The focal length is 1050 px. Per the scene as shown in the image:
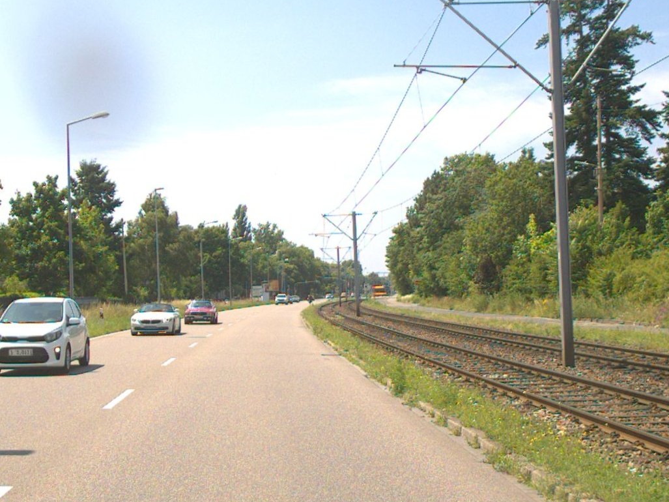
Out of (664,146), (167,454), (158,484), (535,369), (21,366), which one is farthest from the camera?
(664,146)

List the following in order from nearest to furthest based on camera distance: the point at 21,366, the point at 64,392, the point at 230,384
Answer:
the point at 64,392 < the point at 230,384 < the point at 21,366

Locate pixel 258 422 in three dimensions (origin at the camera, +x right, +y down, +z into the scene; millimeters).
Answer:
(-908, 1941, 12396)

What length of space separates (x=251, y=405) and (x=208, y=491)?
20.1ft

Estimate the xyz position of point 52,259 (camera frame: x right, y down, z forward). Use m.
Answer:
(-19.57, 0.51, 72.08)

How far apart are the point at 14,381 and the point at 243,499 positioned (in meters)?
11.6

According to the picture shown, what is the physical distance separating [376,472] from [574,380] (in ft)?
31.5

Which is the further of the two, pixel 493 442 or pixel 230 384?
pixel 230 384

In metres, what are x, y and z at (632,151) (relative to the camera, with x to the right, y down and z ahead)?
(21.53, -6.82, 77.69)

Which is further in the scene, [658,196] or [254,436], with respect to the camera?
[658,196]

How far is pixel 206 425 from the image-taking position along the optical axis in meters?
12.1

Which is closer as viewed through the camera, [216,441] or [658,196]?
[216,441]

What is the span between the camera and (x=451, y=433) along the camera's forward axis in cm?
1157

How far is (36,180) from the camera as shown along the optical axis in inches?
2968

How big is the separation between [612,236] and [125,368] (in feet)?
139

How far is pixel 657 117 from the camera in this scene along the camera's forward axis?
79.5m

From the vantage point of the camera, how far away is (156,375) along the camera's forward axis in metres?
19.6

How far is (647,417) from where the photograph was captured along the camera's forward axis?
12778mm

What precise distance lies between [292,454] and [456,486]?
2145mm

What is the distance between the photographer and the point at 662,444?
404 inches

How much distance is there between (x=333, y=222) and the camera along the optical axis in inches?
3093

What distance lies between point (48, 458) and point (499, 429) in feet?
14.7

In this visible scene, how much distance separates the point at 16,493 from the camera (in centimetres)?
786
